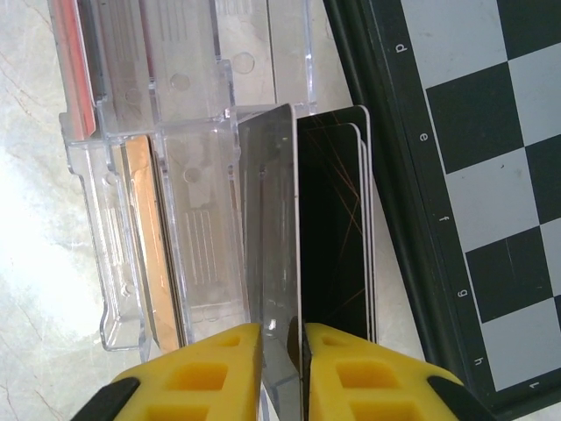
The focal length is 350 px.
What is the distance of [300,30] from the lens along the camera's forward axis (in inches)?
6.89

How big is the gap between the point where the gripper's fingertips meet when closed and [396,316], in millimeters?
141

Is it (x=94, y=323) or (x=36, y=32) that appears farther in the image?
(x=94, y=323)

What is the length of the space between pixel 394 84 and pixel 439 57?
2.3cm

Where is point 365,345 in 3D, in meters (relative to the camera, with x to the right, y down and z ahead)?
(0.020, 0.029, 0.076)

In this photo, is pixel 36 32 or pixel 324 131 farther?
pixel 36 32

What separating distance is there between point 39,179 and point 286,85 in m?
0.138

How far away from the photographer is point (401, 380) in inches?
2.49

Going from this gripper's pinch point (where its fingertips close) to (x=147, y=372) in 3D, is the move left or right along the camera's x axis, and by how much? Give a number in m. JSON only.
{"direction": "left", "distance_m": 0.026}

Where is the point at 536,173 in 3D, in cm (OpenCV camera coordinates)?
(12.3, -1.8, 16.1)

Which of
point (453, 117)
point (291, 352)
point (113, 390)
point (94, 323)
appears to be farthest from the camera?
point (94, 323)

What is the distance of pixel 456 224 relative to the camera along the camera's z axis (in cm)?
16.2

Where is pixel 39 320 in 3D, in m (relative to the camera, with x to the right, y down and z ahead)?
(-0.132, 0.061, 0.190)

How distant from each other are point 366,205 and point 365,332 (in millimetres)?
32

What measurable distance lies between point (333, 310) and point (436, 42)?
0.125 m

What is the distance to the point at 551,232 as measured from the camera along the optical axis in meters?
0.167

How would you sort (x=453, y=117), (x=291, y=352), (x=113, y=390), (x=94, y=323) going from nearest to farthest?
1. (x=113, y=390)
2. (x=291, y=352)
3. (x=453, y=117)
4. (x=94, y=323)

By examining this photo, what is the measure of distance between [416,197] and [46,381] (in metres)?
0.226

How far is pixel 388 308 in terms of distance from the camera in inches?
8.23

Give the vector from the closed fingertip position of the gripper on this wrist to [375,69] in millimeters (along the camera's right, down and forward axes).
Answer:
(42, -97, 56)

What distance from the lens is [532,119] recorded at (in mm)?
157

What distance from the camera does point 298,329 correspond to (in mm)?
79

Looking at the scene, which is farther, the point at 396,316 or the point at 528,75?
the point at 396,316

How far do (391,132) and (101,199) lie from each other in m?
0.150

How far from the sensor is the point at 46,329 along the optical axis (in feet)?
0.627

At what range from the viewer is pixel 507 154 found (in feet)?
0.520

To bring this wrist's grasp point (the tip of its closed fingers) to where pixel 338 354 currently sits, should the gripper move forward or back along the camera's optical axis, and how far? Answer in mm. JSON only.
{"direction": "back", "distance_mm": 21}
